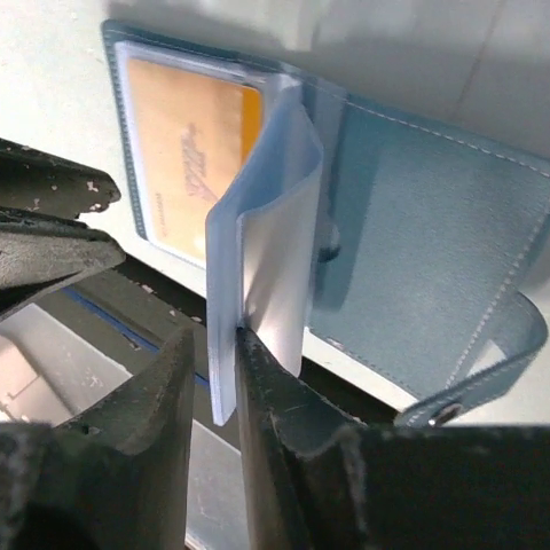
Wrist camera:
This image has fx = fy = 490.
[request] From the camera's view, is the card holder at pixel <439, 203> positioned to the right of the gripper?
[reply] Yep
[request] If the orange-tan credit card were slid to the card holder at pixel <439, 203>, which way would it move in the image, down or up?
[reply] Down
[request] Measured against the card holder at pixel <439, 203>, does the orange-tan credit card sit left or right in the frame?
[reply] Left
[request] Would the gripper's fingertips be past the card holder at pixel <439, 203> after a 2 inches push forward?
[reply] Yep
